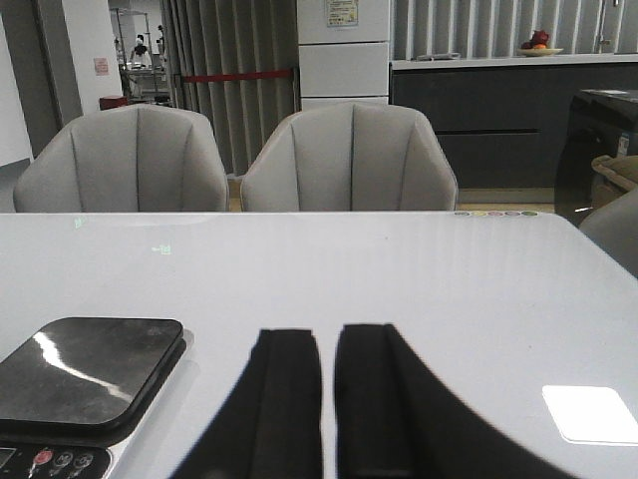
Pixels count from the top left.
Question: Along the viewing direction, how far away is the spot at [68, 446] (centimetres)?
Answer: 34.0 cm

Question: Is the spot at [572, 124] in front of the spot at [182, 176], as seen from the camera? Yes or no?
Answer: no

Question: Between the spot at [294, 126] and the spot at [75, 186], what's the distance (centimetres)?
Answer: 53.8 cm

